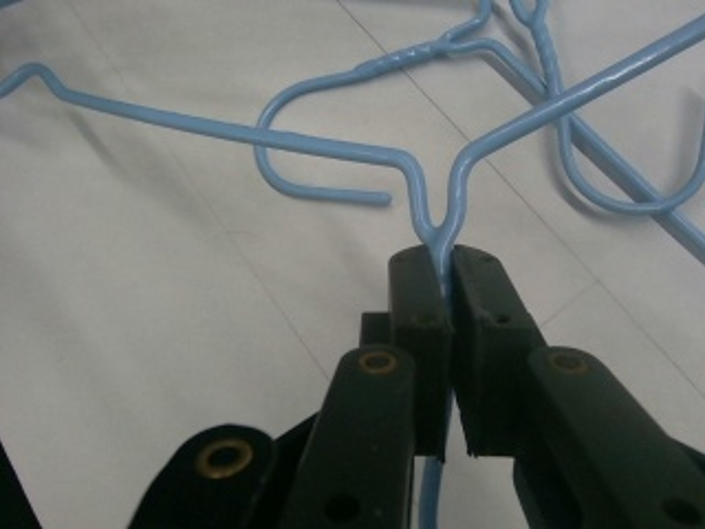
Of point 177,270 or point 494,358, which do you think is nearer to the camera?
point 494,358

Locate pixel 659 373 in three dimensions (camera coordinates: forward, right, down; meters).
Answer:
(0.143, 0.098, 0.035)

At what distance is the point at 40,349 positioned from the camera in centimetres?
18.9

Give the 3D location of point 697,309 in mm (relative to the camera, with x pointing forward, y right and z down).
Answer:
(145, 112, 15)

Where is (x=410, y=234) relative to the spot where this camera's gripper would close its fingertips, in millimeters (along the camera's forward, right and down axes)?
(59, 2, -17)

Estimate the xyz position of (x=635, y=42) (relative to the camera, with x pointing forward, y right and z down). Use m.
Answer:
(0.169, 0.106, -0.083)

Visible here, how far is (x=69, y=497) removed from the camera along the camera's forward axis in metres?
0.173

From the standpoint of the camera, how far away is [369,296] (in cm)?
16.8

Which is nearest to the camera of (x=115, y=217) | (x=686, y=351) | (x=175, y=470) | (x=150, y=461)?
(x=175, y=470)

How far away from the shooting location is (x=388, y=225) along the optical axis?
0.172 m

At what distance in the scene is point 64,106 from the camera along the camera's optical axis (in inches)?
8.36

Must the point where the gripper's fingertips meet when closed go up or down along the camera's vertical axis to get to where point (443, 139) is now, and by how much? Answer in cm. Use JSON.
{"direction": "up", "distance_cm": 5.3}

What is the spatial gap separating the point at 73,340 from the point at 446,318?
162 mm

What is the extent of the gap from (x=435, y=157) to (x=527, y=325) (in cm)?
11.2

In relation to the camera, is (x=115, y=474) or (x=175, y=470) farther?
(x=115, y=474)

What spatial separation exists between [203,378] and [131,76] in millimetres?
131

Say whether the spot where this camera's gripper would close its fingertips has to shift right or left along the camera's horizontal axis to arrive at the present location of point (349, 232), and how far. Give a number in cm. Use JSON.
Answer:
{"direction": "left", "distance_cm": 2.0}

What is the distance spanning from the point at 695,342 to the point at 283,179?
0.498ft

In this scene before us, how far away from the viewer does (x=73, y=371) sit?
0.184 meters

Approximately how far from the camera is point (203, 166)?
193mm

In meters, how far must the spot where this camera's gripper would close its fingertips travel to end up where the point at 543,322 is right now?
0.063

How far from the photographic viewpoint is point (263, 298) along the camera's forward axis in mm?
176

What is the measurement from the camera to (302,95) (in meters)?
0.192

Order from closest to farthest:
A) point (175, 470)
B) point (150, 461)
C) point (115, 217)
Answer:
point (175, 470), point (150, 461), point (115, 217)

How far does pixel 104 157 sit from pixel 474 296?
0.584 ft

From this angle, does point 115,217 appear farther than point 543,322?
Yes

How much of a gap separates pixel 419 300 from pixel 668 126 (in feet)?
0.454
